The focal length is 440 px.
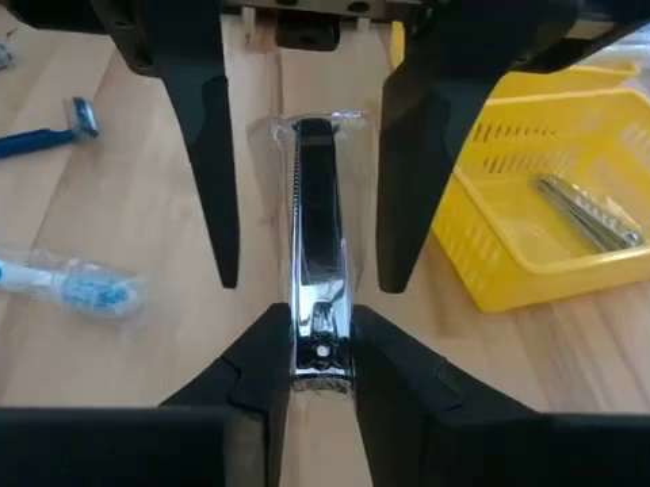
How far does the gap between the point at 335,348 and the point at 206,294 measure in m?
0.132

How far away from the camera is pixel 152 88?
0.318 metres

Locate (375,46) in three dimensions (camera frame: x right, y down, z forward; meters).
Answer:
(0.044, -0.175, 0.397)

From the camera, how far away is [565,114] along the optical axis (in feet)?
0.911

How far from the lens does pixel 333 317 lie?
0.104m

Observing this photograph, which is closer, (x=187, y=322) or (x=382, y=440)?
(x=382, y=440)

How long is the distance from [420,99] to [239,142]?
0.194 meters

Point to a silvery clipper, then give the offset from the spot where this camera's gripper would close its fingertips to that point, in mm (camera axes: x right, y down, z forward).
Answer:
[587, 210], offset (157, -39, 170)

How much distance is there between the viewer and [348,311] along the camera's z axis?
10.4cm

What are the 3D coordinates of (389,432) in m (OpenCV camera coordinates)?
(0.011, 0.033, 0.077)

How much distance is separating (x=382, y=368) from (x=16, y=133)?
0.301 m

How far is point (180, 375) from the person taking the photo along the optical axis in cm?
19.0

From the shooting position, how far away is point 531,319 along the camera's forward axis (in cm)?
23.6

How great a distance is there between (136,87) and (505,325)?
0.294m

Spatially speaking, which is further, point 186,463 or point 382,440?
point 382,440

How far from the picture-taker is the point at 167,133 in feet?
0.951

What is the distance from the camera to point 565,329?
23.5cm

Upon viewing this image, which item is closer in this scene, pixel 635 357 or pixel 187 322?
pixel 187 322
